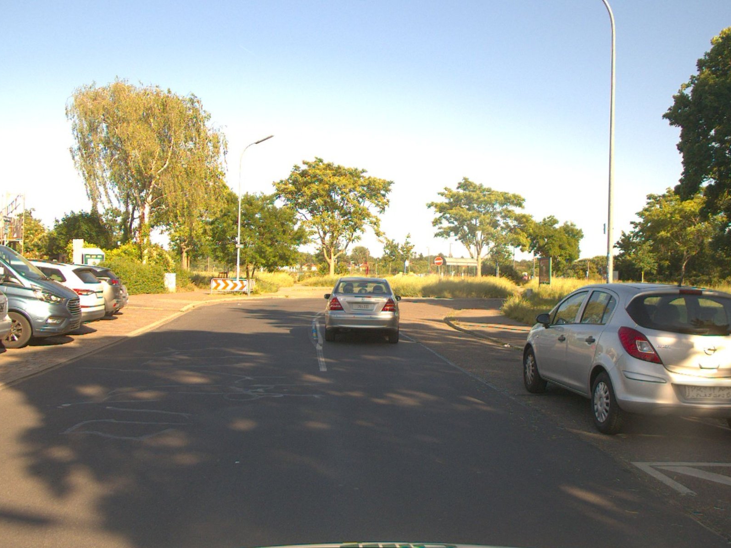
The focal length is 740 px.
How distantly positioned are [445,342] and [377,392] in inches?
307

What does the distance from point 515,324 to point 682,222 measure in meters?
57.0

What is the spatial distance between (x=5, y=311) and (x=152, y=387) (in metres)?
4.58

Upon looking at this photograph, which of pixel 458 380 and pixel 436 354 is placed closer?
pixel 458 380

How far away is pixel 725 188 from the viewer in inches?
1348

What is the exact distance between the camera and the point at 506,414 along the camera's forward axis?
835 centimetres

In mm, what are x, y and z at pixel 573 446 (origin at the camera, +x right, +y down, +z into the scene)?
(1918, 1517, 6824)

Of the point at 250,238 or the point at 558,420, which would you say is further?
the point at 250,238

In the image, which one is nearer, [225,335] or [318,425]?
[318,425]

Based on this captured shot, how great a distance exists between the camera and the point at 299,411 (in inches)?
321

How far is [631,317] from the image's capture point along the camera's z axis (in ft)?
23.9

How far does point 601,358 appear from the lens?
7550mm

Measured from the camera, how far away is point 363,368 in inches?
479

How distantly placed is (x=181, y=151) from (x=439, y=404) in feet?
117

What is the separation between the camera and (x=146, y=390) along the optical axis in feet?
31.3

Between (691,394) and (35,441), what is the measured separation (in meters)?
6.11

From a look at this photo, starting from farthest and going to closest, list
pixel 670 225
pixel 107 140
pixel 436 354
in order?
1. pixel 670 225
2. pixel 107 140
3. pixel 436 354

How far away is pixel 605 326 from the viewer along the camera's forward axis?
307 inches

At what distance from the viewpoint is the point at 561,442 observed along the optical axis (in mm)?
6891

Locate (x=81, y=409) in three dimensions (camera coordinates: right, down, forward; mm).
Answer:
(-3151, 1434, 8166)

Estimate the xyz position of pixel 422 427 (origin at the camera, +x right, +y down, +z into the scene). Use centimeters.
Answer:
(58, 148, 748)

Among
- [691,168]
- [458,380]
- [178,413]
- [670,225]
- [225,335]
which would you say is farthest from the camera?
[670,225]

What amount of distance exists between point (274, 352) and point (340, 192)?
210 ft
